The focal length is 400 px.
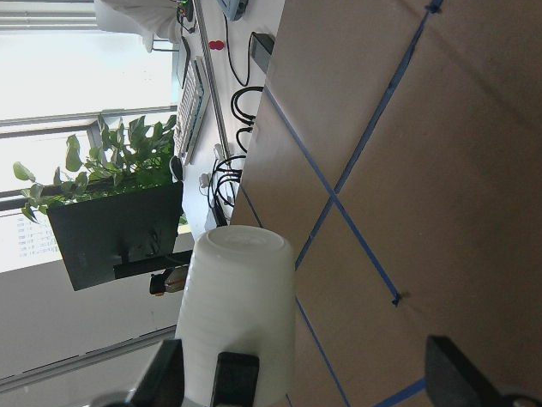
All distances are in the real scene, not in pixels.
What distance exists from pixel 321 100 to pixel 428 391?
0.425 metres

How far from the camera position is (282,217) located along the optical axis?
684mm

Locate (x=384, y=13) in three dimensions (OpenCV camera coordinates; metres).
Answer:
(0.112, -0.188, 0.392)

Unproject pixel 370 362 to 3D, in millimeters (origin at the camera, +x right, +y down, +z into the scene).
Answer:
(132, 212, 530)

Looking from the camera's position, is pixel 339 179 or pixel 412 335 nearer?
pixel 412 335

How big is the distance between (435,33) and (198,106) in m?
0.896

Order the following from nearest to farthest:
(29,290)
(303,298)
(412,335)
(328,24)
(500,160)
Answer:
(500,160) < (412,335) < (328,24) < (303,298) < (29,290)

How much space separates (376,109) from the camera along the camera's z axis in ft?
1.404

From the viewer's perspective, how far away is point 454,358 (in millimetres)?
126

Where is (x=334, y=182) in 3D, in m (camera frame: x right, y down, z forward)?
(0.083, -0.028, 0.526)

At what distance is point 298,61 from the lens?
0.548 m

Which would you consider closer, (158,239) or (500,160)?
(500,160)

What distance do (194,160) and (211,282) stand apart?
123.6 cm

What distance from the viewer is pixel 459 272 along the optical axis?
0.371m

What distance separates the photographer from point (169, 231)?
46.00 inches

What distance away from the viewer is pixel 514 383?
0.341 meters

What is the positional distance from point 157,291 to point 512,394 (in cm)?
121.4

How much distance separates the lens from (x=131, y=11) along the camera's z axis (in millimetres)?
1471

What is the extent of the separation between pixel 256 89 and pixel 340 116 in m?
0.285

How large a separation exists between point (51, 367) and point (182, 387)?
130.8 centimetres

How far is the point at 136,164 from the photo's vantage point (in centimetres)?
295.3

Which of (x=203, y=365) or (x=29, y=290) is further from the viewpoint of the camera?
(x=29, y=290)

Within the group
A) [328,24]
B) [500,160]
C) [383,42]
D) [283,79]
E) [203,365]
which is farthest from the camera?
[283,79]
